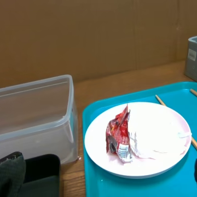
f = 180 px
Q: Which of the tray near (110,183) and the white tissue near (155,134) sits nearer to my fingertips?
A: Of the two candidates, the tray near (110,183) and the white tissue near (155,134), the one nearest the TCP is the tray.
